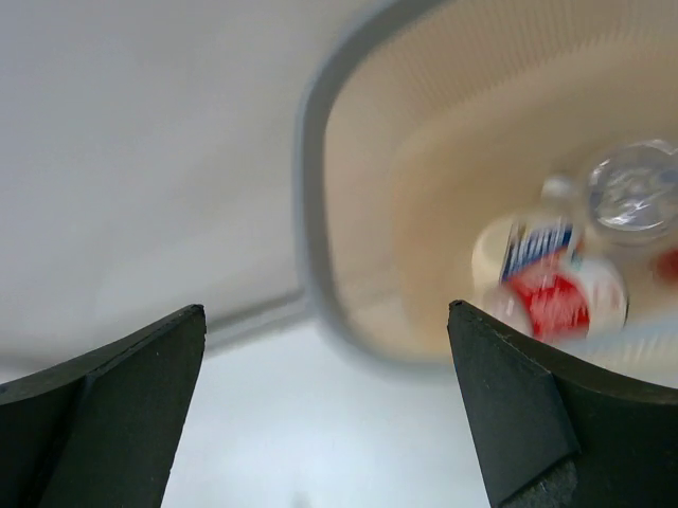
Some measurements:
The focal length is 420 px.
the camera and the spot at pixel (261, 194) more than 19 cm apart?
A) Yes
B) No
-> A
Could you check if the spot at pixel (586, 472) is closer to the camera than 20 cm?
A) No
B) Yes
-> B
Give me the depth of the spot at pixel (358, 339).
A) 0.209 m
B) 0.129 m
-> A
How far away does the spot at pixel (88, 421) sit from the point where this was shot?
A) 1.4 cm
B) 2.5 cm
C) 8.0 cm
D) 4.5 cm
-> C
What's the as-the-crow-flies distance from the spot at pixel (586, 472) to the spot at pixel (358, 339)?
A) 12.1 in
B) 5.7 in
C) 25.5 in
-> B
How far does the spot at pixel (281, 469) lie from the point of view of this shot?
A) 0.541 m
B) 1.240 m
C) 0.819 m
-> A
